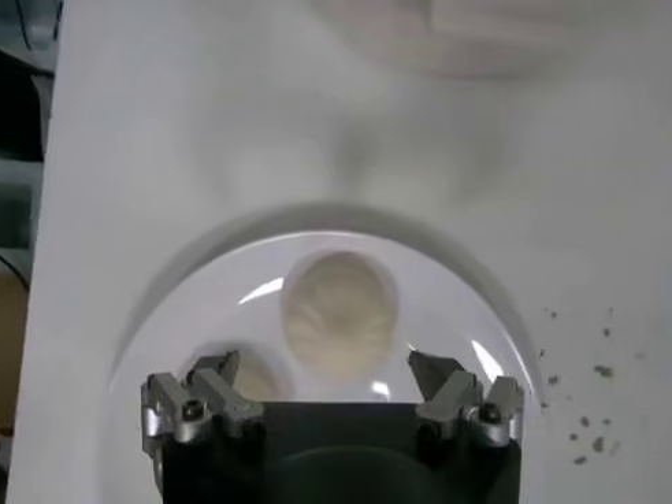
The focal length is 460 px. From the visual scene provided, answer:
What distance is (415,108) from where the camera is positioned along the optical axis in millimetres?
356

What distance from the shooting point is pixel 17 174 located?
80.9 cm

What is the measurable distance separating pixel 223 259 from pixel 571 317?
26.5cm

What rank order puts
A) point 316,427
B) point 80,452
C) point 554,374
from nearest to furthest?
point 316,427 < point 80,452 < point 554,374

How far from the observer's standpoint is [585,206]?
0.363 m

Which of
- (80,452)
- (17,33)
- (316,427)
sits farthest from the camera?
(17,33)

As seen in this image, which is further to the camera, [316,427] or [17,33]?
[17,33]

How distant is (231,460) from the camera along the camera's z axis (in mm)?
131

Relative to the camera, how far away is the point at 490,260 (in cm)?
35.5

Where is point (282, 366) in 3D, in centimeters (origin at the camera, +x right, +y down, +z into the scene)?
(-4.0, 8.4, 33.2)

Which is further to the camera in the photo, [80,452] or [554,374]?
[554,374]

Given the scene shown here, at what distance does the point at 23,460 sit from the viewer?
12.41 inches

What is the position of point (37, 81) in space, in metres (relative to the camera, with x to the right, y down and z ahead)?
(-0.543, -0.310, 0.786)

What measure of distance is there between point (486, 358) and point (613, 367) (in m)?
0.103

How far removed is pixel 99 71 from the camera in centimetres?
33.7

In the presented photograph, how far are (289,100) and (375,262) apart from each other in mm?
140

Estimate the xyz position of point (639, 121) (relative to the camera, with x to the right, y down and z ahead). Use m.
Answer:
(0.237, -0.102, 0.371)

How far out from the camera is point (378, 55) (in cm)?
35.6

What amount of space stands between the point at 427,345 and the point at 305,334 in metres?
0.091

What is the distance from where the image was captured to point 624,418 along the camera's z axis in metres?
0.356

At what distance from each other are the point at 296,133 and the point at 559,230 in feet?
0.707

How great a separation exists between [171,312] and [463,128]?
259 mm

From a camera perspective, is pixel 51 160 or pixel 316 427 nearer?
pixel 316 427
